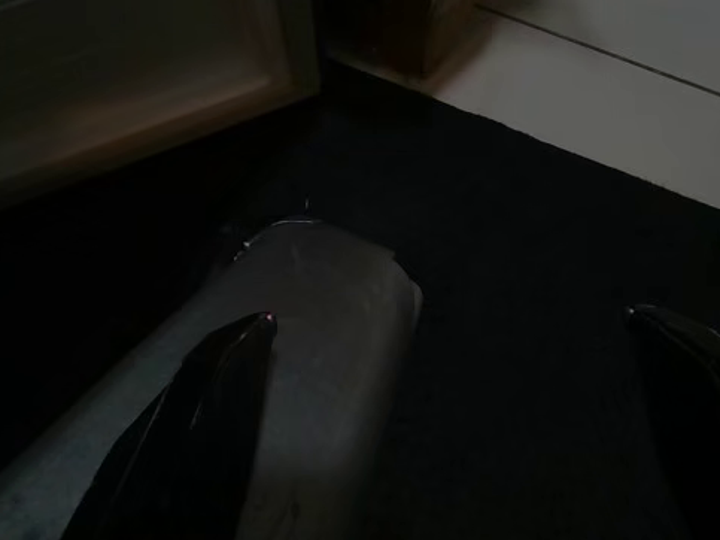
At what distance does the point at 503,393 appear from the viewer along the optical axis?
0.417 meters

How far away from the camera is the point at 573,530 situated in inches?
15.69

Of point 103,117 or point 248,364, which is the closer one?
point 248,364

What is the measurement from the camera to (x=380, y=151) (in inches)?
17.99

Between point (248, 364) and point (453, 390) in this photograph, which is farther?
point (453, 390)

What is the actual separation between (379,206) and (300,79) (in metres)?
0.111

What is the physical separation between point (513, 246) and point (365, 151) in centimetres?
13.2

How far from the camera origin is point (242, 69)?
1.370 feet

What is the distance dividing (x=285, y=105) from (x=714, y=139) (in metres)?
0.350

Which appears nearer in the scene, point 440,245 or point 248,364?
point 248,364

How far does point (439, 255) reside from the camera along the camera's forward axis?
1.438 ft

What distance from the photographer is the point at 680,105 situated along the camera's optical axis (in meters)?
0.481

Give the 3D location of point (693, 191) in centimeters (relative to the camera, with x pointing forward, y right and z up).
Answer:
(45.9, 26.4, 6.2)

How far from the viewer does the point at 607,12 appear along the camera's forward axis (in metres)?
0.504

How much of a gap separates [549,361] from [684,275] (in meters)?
0.126

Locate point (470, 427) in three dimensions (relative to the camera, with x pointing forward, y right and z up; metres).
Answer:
(0.413, 0.075, -0.106)

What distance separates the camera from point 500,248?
0.440 meters

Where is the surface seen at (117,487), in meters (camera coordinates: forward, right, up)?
(0.075, -0.029, -0.025)

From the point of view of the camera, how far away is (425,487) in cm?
40.6

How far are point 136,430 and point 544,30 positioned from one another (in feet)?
1.670
